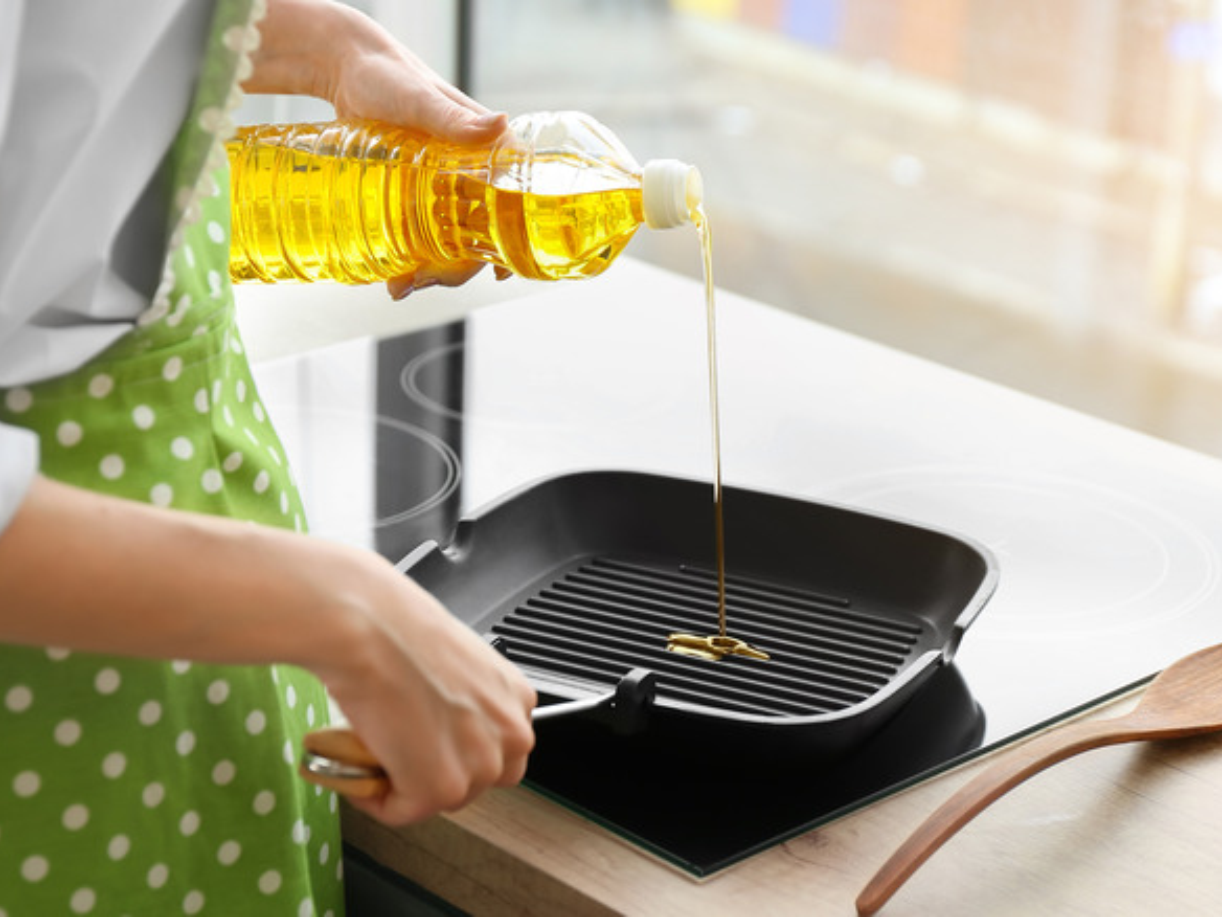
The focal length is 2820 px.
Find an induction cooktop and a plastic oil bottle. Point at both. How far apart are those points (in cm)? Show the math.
Induction cooktop: pixel (825, 444), depth ~ 156.2 cm
Plastic oil bottle: pixel (444, 199), depth ~ 127.3 cm
Difference across the image ~ 22.0 cm
Depth difference = 156.2 - 127.3 = 28.9 cm
Total distance = sqrt(difference across the image**2 + depth difference**2) = sqrt(22.0**2 + 28.9**2) = 36.3 cm
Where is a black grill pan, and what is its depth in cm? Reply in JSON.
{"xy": [660, 580], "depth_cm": 134.4}
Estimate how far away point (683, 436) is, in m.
1.564
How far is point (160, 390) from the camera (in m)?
1.054
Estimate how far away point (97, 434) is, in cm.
103.6
